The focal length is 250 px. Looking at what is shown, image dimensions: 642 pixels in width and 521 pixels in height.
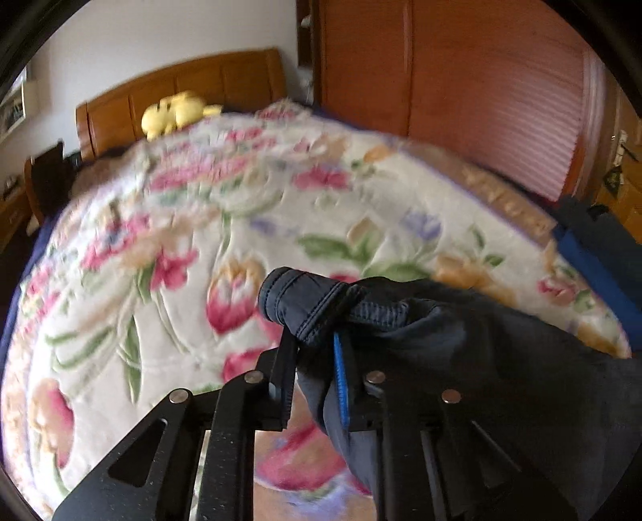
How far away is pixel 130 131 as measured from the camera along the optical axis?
3.310 feet

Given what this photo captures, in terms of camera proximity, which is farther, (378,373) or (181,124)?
(181,124)

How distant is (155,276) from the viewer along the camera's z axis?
34.2 centimetres

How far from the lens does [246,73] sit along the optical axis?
1189mm

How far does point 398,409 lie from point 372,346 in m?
0.061

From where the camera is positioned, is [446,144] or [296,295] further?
[446,144]

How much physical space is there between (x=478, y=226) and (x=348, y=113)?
3.355ft

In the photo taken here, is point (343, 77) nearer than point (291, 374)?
No

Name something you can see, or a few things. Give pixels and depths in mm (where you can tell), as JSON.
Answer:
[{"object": "wooden wardrobe", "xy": [440, 68]}, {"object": "dark garment", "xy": [460, 332]}, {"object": "yellow plush toy", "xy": [177, 112], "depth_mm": 958}, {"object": "floral blanket", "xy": [224, 217], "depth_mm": 444}]

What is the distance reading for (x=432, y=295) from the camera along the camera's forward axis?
0.830 feet

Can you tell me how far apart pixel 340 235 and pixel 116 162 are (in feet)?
4.048

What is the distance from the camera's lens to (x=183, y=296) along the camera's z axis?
312 mm

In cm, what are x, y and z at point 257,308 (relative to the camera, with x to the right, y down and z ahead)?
(-7.1, 4.8, 29.5)

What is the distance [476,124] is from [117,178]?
4.457ft

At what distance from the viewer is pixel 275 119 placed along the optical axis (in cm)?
108.4

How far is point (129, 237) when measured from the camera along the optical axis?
1.406 ft

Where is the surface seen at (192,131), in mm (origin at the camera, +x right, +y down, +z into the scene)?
(-619, -695, 999)

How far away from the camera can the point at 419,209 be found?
447 millimetres
